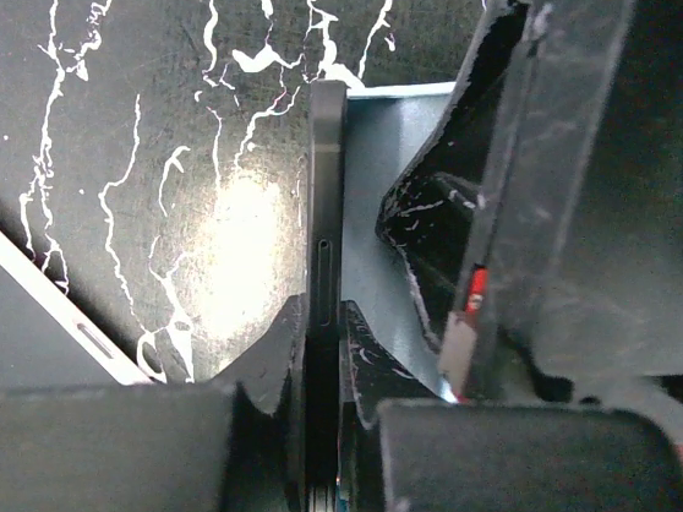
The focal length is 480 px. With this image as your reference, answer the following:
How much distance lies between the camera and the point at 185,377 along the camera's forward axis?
0.20m

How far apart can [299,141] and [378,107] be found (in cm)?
3.1

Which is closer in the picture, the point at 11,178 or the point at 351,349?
the point at 351,349

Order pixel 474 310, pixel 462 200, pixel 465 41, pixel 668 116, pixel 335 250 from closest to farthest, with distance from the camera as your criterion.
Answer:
pixel 668 116, pixel 474 310, pixel 462 200, pixel 335 250, pixel 465 41

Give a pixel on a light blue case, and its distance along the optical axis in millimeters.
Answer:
[365,173], 172 millimeters

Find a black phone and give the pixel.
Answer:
(324, 234)

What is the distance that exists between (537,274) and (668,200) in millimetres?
14

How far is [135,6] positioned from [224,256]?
0.10 meters

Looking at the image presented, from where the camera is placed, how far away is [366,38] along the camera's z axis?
0.549ft

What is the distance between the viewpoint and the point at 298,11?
0.17 meters

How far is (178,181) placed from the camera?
0.594ft

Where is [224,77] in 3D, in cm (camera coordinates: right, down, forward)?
(-4.3, -6.5, 17.3)

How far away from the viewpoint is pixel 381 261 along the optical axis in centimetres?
17.3

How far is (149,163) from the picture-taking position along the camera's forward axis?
180 mm

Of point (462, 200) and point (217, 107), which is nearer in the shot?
point (462, 200)

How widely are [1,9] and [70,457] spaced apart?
0.682 ft

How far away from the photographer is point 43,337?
184mm

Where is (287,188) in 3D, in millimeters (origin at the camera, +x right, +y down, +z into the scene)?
(-21, -26, 179)

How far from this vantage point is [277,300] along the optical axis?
18.8 centimetres
